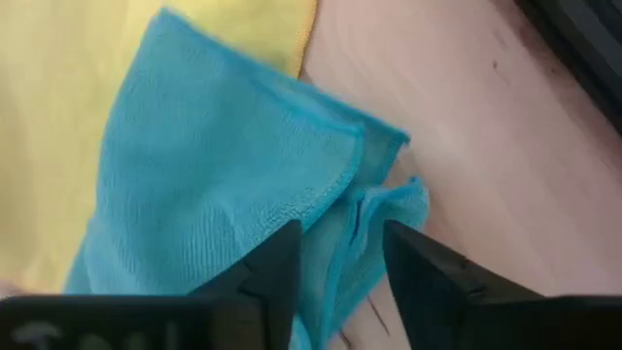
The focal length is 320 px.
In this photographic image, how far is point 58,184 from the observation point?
0.698ft

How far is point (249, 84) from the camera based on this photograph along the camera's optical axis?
0.151m

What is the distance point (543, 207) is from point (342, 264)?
3.59 inches

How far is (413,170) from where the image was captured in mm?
152

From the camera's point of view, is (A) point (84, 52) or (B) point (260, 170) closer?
(B) point (260, 170)

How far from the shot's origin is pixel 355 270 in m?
0.138

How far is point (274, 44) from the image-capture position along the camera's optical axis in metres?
0.173

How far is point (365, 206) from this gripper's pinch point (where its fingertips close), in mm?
23

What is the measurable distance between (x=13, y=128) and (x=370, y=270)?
26.9 cm

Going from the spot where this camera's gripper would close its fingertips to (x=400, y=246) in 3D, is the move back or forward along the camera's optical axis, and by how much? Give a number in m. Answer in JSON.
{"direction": "back", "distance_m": 0.021}

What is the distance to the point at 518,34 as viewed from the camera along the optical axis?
0.464 ft

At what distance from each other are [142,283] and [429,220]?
134 mm

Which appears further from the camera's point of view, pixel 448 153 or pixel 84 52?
pixel 84 52

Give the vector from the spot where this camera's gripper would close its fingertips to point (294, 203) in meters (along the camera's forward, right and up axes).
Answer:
(0.024, -0.018, 0.007)

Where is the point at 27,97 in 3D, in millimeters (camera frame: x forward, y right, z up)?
(224, -205, 57)

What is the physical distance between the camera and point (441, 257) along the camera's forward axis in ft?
0.247

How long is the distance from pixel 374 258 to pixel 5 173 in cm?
26.8

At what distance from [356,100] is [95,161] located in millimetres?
172

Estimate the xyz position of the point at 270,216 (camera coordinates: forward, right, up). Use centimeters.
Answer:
(13.3, -1.8, -1.7)

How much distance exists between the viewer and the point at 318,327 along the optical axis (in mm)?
133

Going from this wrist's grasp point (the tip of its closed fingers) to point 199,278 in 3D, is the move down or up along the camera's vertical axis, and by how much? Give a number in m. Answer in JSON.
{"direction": "down", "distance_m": 0.026}

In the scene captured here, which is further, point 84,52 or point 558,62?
point 84,52

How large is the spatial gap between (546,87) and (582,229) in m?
0.063

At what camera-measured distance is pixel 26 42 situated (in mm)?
227

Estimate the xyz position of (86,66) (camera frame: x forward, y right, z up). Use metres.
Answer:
(0.210, -0.152, 0.074)
